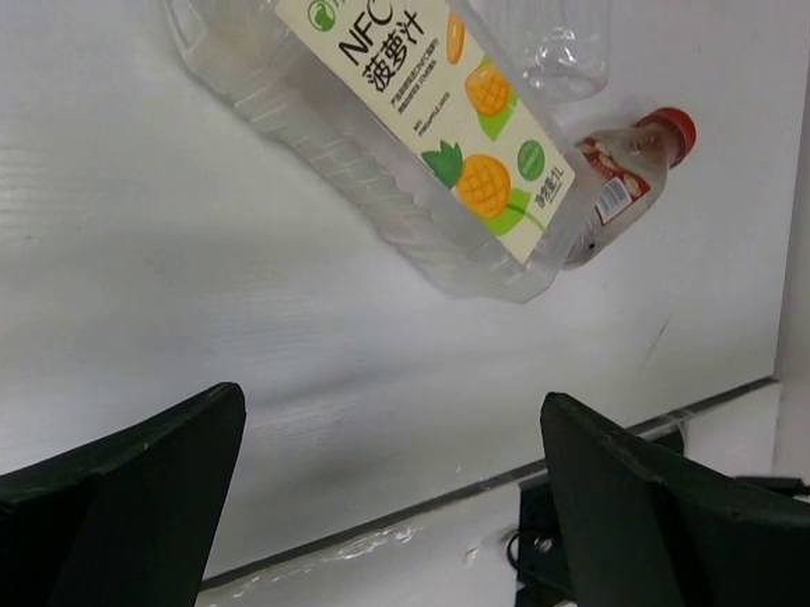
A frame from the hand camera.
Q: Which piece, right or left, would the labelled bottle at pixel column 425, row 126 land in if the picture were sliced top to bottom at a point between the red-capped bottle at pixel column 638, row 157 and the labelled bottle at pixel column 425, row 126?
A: Left.
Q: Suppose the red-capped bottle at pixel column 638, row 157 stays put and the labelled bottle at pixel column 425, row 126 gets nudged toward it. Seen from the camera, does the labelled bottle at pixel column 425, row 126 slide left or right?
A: Right.
